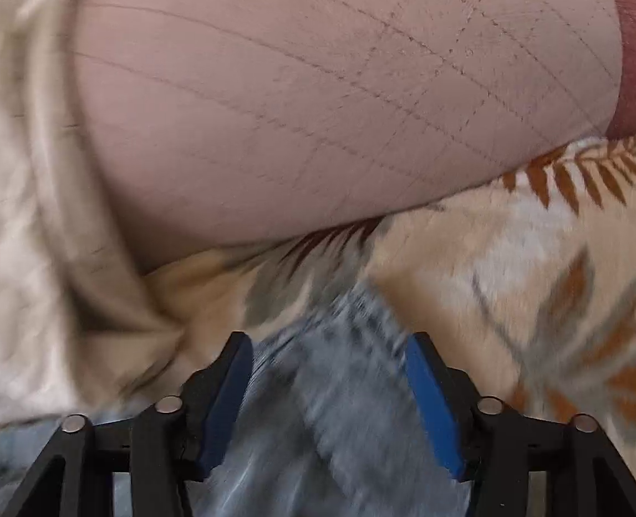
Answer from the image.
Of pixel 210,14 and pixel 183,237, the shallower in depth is pixel 210,14.
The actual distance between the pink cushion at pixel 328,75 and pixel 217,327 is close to 15 centimetres.
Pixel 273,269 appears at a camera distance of 20 centimetres.
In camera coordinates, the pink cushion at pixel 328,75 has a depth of 15 centimetres.
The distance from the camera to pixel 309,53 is 14 centimetres.
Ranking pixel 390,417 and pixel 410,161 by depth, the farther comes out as pixel 410,161.
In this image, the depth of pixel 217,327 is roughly 19 centimetres.
